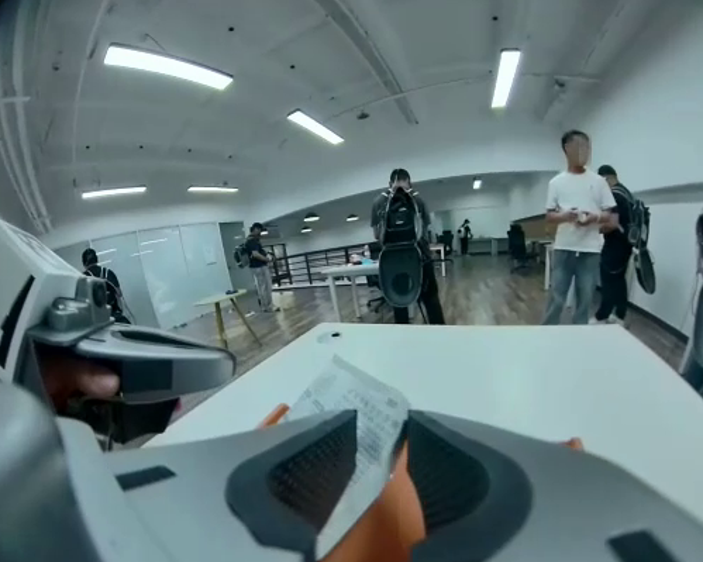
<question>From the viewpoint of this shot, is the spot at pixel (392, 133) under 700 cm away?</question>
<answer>Yes.</answer>
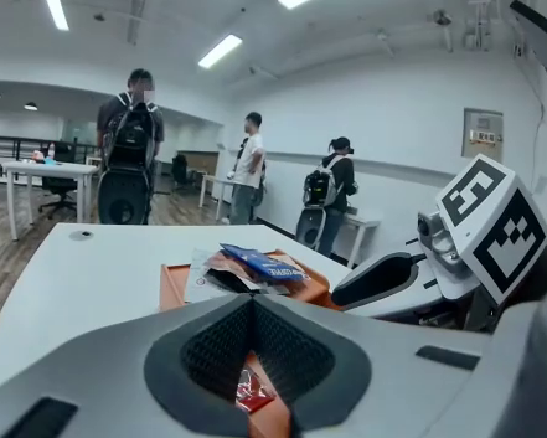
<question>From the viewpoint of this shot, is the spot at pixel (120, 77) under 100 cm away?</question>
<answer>No.</answer>
